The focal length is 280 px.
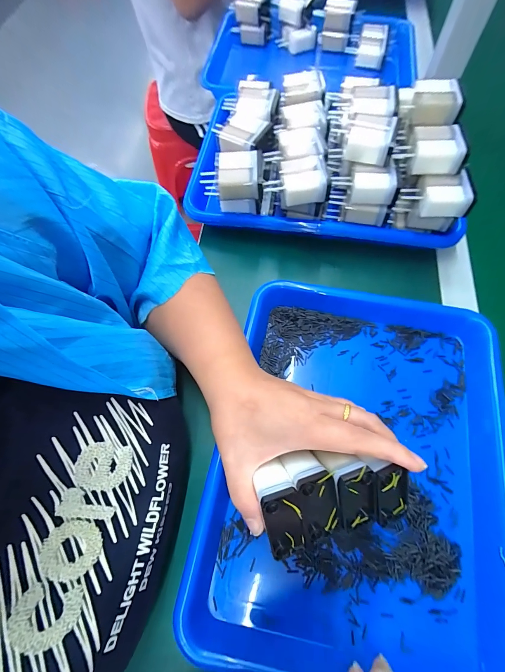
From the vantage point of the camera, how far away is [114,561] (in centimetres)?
15.9

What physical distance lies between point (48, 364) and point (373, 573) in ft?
0.899

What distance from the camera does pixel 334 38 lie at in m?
0.571

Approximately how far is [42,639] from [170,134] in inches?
46.36

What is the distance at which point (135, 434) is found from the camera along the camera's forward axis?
186 mm

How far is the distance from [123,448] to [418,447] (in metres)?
0.252

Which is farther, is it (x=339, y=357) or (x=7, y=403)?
(x=339, y=357)

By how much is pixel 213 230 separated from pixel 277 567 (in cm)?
38.2

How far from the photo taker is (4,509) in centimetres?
14.5

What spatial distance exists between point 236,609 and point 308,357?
231mm

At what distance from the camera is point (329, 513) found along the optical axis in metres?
0.161

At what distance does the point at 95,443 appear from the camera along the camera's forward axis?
16.7cm

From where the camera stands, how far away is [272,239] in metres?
0.382

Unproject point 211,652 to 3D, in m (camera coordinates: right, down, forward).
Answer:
(-0.029, 0.224, 0.169)

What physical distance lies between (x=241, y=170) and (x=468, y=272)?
285mm

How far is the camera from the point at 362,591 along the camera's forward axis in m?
0.195

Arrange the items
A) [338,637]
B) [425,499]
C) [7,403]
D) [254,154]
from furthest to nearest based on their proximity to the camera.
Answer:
1. [254,154]
2. [425,499]
3. [338,637]
4. [7,403]

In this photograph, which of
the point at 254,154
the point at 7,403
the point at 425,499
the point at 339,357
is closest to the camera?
the point at 7,403

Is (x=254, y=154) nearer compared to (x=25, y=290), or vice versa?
(x=25, y=290)

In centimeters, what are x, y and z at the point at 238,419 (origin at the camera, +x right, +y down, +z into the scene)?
(-0.9, 5.8, 18.3)

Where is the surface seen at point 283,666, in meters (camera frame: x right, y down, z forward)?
(0.021, 0.232, 0.163)

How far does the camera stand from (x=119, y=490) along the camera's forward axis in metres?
0.172

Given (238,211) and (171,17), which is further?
(171,17)
